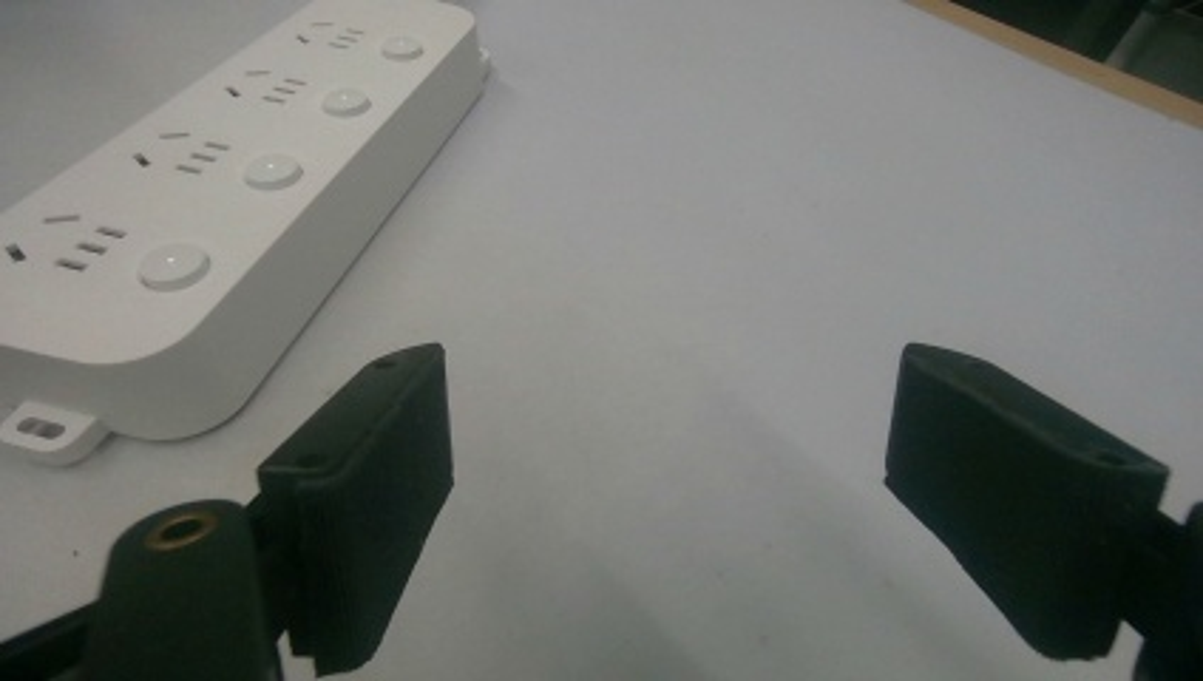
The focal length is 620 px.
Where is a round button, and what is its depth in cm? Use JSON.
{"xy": [174, 265], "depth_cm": 14.9}
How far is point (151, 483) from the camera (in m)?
0.147
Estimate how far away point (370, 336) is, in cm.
18.3
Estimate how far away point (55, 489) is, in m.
0.145
